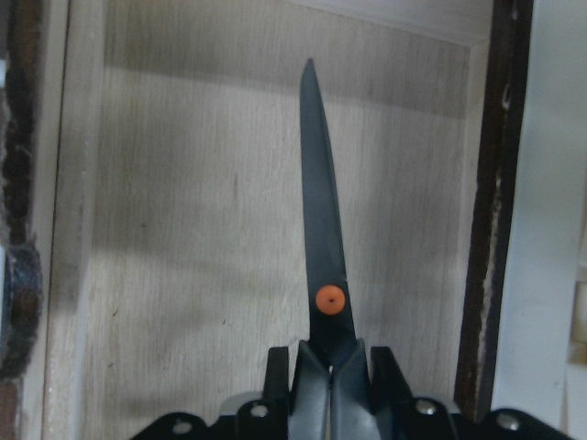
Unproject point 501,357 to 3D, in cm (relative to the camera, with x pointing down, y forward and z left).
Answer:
(5.5, 17.0, -8.2)

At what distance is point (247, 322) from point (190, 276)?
39 mm

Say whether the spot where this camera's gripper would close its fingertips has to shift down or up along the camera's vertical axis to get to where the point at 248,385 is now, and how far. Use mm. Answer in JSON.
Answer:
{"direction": "down", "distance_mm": 29}

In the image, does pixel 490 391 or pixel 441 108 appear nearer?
pixel 490 391

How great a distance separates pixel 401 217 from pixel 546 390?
122mm

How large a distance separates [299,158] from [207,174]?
0.050 meters

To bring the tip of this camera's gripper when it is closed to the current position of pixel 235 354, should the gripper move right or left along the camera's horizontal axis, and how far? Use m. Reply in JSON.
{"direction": "left", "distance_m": 0.044}

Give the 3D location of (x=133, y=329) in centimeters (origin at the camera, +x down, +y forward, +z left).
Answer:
(5.3, 20.4, 7.9)

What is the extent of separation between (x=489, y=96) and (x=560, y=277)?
0.079 metres

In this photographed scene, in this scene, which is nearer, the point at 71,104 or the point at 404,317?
the point at 71,104

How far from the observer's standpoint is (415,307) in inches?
10.19

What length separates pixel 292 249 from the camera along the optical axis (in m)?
0.229

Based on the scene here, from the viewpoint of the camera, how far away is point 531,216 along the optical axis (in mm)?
166

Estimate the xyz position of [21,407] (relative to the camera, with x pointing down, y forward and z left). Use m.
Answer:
(0.059, 0.132, 0.087)

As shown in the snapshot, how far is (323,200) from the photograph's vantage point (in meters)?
0.146

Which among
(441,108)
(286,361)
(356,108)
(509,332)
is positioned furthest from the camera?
(441,108)

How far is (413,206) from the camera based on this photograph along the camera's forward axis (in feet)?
0.839

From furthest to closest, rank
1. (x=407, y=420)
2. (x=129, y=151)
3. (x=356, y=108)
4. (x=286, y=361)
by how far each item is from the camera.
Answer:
(x=356, y=108) > (x=129, y=151) > (x=286, y=361) > (x=407, y=420)

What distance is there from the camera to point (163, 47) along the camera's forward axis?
20.5 centimetres

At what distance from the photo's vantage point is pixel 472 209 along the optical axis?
0.599ft

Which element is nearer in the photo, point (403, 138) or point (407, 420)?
point (407, 420)

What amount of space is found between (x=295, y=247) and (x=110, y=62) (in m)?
0.127

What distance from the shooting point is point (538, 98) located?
0.168 meters

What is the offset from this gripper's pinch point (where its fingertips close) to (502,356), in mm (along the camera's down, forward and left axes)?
(-4, 9, -70)

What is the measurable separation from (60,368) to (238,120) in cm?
13.5

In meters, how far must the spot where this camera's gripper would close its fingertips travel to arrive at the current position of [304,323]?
0.073

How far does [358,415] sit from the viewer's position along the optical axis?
0.133 metres
